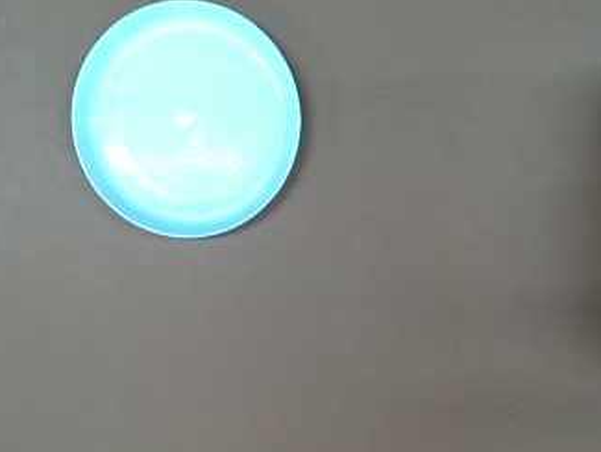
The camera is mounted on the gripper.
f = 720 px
[INFO] camera-to-blue plate distance (metres): 0.581
[INFO] the blue plate physical width (metres): 0.184
